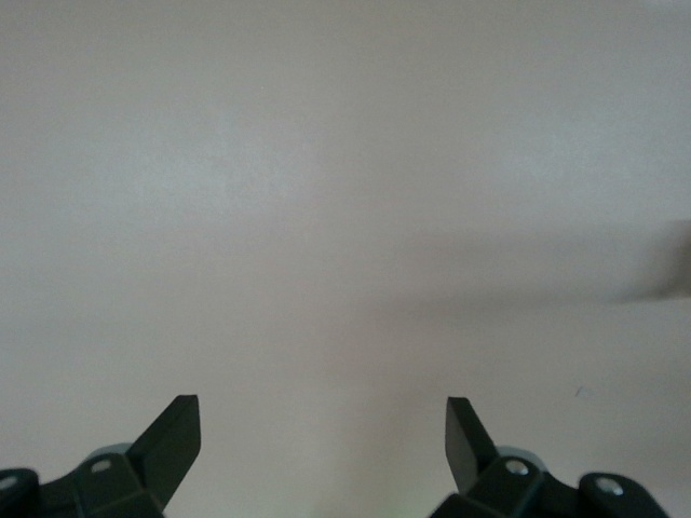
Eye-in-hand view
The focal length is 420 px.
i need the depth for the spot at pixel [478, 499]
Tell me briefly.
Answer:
From where the picture was taken, the spot at pixel [478, 499] is about 3 inches away.
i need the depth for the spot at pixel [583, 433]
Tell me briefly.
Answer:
From where the picture was taken, the spot at pixel [583, 433] is about 27 inches away.
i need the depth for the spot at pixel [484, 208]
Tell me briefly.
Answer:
From where the picture was taken, the spot at pixel [484, 208] is about 25 inches away.
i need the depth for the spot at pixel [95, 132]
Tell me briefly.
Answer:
From where the picture was taken, the spot at pixel [95, 132] is about 24 inches away.
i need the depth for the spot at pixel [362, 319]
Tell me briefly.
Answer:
From where the picture was taken, the spot at pixel [362, 319] is about 25 inches away.
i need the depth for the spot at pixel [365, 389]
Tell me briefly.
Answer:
From where the picture was taken, the spot at pixel [365, 389] is about 26 inches away.
